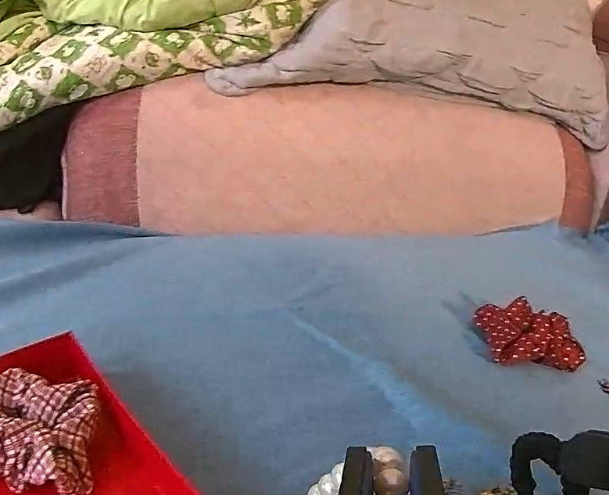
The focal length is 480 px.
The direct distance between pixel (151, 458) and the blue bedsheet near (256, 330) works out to 16.7 cm.
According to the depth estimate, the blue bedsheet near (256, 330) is 37.5 cm from the camera.
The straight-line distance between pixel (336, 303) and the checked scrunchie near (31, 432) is 28.3 cm.
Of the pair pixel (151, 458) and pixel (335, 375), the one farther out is pixel (335, 375).
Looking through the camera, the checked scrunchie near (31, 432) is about 20.4 cm away.
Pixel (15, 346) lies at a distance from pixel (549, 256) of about 63.1 cm.
